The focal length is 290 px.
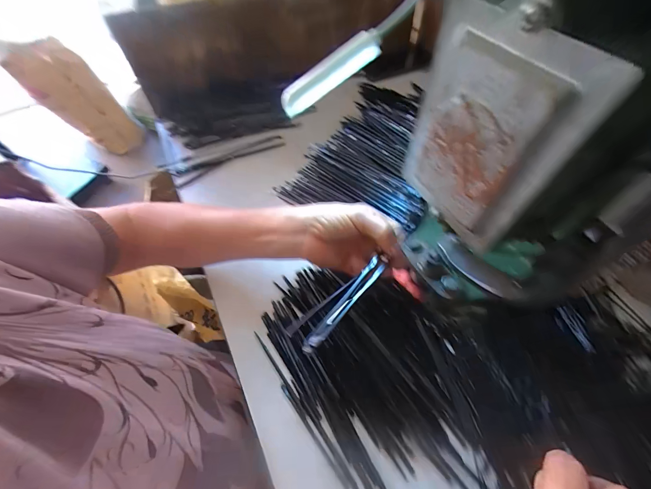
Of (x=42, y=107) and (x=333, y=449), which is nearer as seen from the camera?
(x=333, y=449)

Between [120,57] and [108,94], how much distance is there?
0.26m

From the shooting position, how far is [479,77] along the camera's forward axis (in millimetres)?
136

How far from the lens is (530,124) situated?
0.13 m

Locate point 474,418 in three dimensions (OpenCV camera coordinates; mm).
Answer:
(137, 160, 264)

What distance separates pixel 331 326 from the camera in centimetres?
23.2

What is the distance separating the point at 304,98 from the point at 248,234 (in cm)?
13.7

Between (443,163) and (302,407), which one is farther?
(302,407)

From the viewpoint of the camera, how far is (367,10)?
440 mm

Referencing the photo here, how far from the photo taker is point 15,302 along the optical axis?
17.0cm

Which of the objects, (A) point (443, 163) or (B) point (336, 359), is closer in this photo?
(A) point (443, 163)

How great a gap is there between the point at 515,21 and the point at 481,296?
0.26m

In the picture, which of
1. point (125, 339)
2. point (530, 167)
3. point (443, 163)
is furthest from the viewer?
point (125, 339)

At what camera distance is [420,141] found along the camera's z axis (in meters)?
0.20

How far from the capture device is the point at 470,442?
0.25 metres

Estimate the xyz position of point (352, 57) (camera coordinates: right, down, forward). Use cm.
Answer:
(2.1, -14.5, 22.2)

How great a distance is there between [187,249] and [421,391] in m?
0.28

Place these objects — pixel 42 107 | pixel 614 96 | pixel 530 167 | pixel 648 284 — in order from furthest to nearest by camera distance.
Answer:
pixel 42 107, pixel 648 284, pixel 530 167, pixel 614 96

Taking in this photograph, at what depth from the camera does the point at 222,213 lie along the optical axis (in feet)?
0.97

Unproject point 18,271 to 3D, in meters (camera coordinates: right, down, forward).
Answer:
(-0.207, 0.018, 0.192)

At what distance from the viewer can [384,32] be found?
22.2 cm

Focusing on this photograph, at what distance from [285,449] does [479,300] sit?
245mm

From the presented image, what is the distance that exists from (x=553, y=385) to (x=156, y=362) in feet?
1.11
